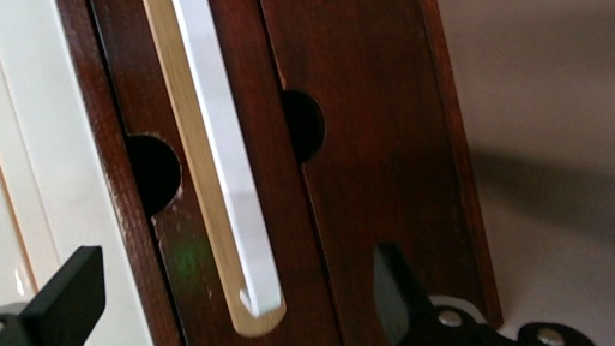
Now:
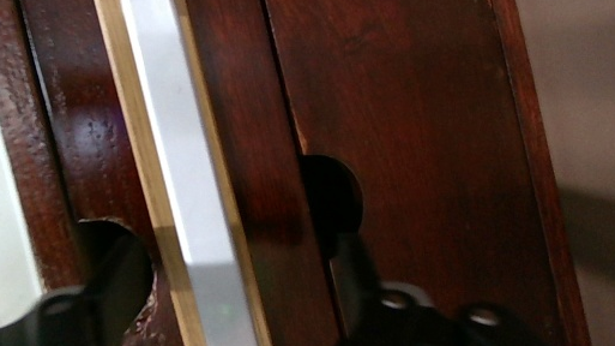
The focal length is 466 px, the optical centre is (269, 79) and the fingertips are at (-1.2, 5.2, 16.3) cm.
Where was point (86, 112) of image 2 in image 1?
[133, 57]
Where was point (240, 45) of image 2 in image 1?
[238, 11]
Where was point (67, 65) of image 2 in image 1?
[118, 25]
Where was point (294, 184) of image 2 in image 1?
[277, 111]
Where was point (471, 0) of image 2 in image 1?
out of view
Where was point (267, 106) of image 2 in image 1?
[258, 55]
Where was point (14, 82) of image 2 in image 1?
[83, 36]
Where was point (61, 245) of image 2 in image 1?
[118, 151]
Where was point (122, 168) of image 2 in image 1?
[159, 97]
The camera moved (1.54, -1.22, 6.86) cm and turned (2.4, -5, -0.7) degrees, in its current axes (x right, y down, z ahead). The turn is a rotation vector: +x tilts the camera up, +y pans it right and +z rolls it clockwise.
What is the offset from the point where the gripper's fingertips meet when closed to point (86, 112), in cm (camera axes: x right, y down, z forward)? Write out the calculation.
In image 1: (133, 57)
Lens distortion: small
Without the rotation = (133, 57) rotated by (-2.4, 5, 0.7) degrees = (176, 75)
Parallax in x = 176 - 86 = 90 px
Pixels from centre = 176 - 269 = -93 px
Depth = (focal length * move right - pixels from centre * move ahead) / parallax = (466 * 1.54 - (-93) * 6.86) / 90 = (717.64 - (-637.98)) / 90 = 1355.62 / 90 = 15.1 cm
Right of the camera = (x - centre x) * depth / focal length = (86 - 269) * 15.1 / 466 = -5.9 cm
Down from the camera = (y - centre y) * depth / focal length = (112 - 79) * 15.1 / 466 = 1.1 cm
Offset = (right, down, depth) - fingertips = (-5.9, 1.1, 15.1) - (-1.2, 5.2, 16.3) = (-4.7, -4.1, -1.2) cm
Is that point where the fingertips would close? no
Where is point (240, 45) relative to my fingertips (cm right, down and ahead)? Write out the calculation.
In image 1: (238, 11)
Lens distortion: small
Without the rotation = (238, 11) rotated by (-2.4, 5, 0.7) degrees = (279, 31)
Parallax in x = 279 - 240 = 39 px
Pixels from centre = 279 - 269 = 10 px
Depth = (focal length * move right - pixels from centre * move ahead) / parallax = (466 * 1.54 - 10 * 6.86) / 39 = (717.64 - 68.6) / 39 = 649.04 / 39 = 16.6 cm
Right of the camera = (x - centre x) * depth / focal length = (240 - 269) * 16.6 / 466 = -1.0 cm
Down from the camera = (y - centre y) * depth / focal length = (45 - 79) * 16.6 / 466 = -1.2 cm
Offset = (right, down, depth) - fingertips = (-1.0, -1.2, 16.6) - (-1.2, 5.2, 16.3) = (0.2, -6.4, 0.3) cm
Is that point where the fingertips would close? no
